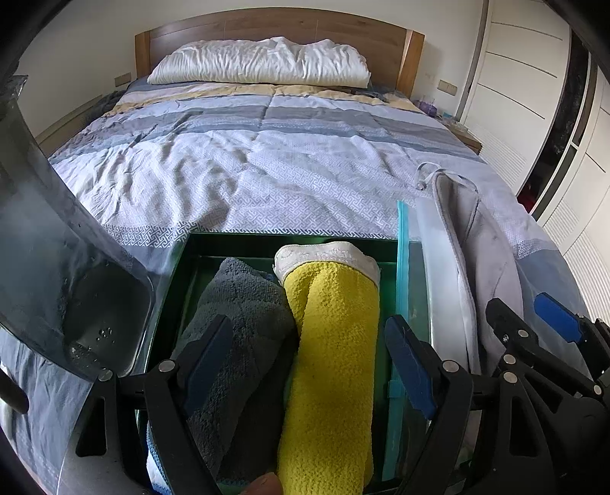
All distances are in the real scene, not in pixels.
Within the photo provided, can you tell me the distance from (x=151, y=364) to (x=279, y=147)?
367mm

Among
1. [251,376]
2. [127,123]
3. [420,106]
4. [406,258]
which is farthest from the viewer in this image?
[420,106]

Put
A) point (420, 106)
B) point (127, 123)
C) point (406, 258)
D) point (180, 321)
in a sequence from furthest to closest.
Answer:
point (420, 106) → point (127, 123) → point (406, 258) → point (180, 321)

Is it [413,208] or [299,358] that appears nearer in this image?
[299,358]

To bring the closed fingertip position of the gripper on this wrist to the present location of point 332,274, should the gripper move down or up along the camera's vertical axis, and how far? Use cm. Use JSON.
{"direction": "up", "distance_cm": 2.5}

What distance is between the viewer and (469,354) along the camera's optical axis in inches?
4.90

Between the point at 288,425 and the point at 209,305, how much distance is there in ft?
0.29

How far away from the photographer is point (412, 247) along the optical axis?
7.75 inches

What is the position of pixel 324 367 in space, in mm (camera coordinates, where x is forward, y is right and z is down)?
(115, 10, 57)

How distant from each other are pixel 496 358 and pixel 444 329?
67 millimetres

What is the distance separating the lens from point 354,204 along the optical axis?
277 mm

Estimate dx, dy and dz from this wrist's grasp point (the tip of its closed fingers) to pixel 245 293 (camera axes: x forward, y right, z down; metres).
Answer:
(0.016, -0.038, -0.012)

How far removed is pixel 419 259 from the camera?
0.617 feet

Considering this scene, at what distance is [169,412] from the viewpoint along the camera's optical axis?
0.05 meters

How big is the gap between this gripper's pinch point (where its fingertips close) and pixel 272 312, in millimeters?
23

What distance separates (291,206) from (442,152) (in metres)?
0.46

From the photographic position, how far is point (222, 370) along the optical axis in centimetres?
10.6

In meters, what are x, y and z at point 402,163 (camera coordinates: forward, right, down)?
(0.380, 0.175, -0.173)

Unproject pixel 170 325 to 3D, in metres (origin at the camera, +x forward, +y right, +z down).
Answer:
(0.153, -0.103, 0.052)

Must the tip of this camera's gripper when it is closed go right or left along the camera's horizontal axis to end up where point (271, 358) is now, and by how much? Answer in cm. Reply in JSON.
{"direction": "left", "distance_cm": 1.9}

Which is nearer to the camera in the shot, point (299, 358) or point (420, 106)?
point (299, 358)

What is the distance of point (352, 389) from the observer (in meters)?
0.11

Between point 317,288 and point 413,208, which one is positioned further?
point 413,208

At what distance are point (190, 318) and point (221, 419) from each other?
0.10 metres

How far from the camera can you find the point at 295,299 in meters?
0.15

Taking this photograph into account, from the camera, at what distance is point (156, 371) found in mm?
64

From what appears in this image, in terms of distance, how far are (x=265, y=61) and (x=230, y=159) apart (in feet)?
2.46
